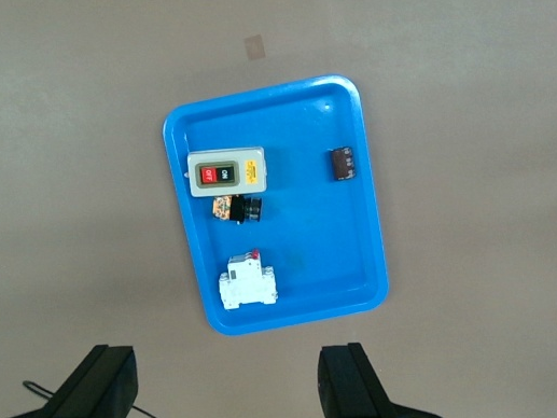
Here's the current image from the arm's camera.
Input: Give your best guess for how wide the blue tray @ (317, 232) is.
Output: ~261mm.
